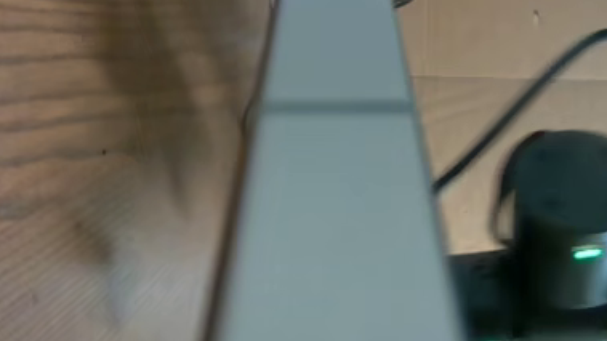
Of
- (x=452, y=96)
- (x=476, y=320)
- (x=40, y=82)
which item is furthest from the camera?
(x=452, y=96)

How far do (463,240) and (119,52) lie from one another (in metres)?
0.862

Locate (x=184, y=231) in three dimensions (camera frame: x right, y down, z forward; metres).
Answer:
(-0.083, 0.042, 0.378)

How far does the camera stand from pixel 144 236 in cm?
32.4

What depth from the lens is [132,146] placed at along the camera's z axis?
30.3cm

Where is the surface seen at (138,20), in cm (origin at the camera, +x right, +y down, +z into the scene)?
(-9.4, -8.6, 30.1)

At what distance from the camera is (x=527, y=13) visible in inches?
34.94

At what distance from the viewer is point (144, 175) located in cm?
32.0

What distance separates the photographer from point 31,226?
0.748ft

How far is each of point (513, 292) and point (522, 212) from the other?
0.212 feet

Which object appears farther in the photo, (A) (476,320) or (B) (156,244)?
(B) (156,244)

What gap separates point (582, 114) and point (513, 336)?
2.635ft

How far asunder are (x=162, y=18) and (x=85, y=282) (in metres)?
0.163

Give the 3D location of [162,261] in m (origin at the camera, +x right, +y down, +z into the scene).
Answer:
(-0.090, 0.058, 0.347)

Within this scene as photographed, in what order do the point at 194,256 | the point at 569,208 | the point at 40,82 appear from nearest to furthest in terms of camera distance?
the point at 569,208 → the point at 40,82 → the point at 194,256

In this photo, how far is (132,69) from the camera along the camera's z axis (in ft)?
0.980

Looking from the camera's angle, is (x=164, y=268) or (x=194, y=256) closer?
(x=164, y=268)

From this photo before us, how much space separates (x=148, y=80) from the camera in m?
0.315

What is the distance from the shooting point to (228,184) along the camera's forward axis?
463mm

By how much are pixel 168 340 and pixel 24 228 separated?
0.166 metres

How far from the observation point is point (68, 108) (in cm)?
24.7

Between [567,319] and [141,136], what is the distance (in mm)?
248

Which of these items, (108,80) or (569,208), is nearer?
(569,208)
